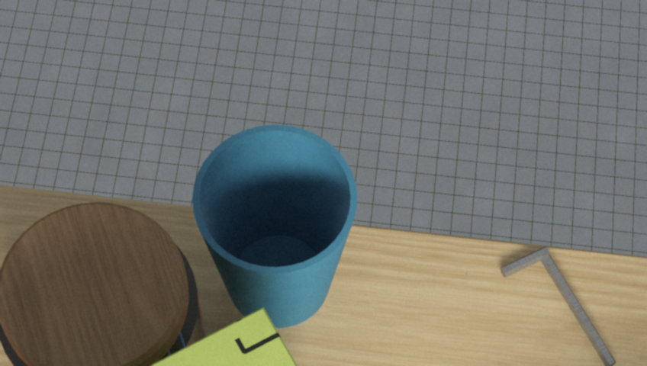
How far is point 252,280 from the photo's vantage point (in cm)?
67.0

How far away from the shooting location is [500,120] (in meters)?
1.739

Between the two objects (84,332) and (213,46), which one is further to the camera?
(213,46)

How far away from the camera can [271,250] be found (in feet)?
2.488

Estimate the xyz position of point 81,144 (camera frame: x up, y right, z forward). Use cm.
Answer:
(4.4, -27.4, 172.0)

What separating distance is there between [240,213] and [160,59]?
1062mm

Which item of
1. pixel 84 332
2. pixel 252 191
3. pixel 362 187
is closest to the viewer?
pixel 84 332

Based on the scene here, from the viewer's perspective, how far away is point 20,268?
612mm

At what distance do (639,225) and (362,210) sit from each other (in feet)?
1.008

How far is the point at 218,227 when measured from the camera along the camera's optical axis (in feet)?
2.338

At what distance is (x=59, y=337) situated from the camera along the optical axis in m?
0.599

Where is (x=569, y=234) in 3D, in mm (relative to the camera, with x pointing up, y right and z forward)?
(-57, 271, 1677)

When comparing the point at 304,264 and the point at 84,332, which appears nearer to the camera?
the point at 84,332

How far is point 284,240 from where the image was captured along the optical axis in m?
0.761

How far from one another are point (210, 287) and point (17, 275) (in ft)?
0.520

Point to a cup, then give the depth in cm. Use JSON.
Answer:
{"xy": [275, 219], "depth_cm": 74.9}

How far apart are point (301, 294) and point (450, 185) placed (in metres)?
1.020

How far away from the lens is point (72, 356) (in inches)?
23.46
